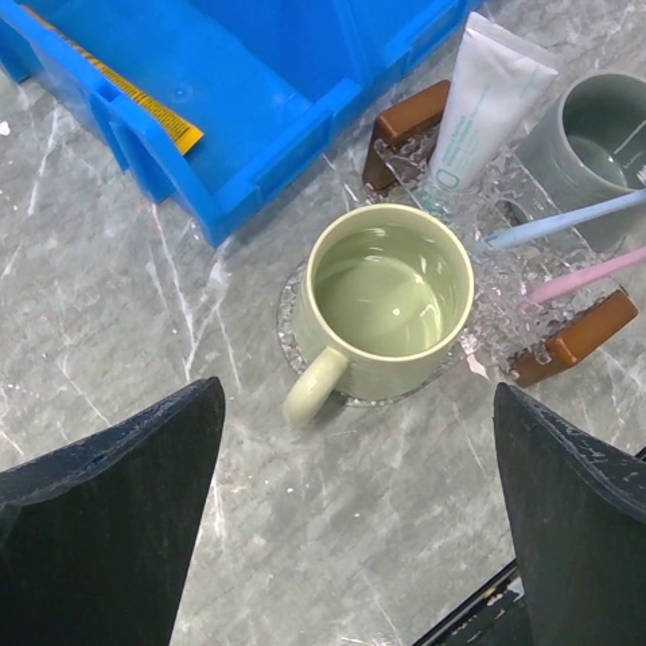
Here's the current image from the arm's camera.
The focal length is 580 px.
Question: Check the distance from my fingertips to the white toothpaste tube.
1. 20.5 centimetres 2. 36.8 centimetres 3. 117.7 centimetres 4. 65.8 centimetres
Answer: 1

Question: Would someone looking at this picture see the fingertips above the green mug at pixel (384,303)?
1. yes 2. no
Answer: 2

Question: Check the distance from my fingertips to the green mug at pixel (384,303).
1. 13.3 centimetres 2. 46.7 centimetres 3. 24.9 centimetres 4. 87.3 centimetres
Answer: 3

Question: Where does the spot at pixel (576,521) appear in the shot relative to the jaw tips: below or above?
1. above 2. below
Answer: 2

